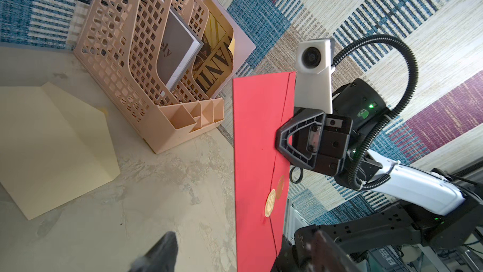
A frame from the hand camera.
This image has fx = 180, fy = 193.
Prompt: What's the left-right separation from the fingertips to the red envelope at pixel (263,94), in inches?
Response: 0.5 inches to the right, approximately.

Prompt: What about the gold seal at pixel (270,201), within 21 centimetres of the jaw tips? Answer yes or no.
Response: yes

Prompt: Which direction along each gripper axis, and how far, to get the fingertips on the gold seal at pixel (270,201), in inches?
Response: You'd move 0.9 inches to the right, 1.8 inches down and 2.8 inches forward.

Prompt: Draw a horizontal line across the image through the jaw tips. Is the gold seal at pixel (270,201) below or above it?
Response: In the image, the gold seal at pixel (270,201) is above the jaw tips.

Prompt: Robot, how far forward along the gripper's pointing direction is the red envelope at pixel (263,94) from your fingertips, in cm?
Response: Something like 6.4 centimetres.

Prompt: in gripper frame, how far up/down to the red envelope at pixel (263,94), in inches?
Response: The gripper should go 2.2 inches up.

